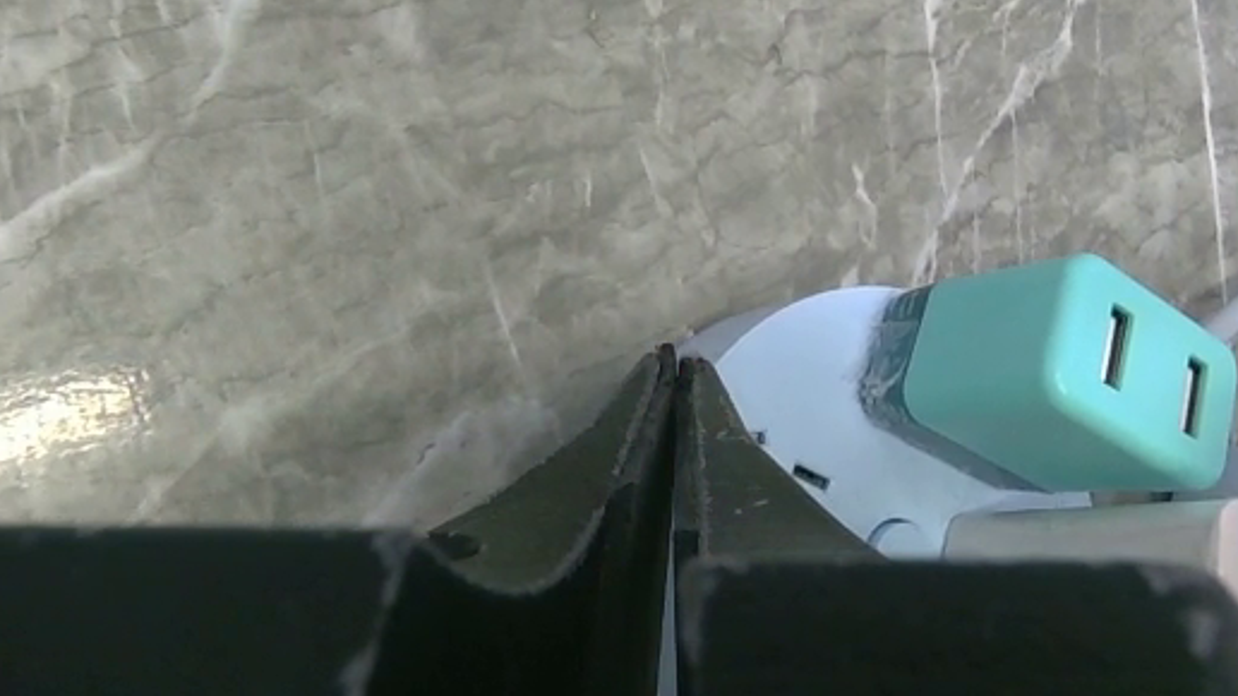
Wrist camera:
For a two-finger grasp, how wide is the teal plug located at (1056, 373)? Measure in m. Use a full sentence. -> A gripper closing on the teal plug located at (1056, 373) needs an opening of about 0.059 meters.
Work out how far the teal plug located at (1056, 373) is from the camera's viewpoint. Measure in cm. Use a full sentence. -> Relative to the camera, the teal plug located at (1056, 373) sits at a depth of 13.0 centimeters.
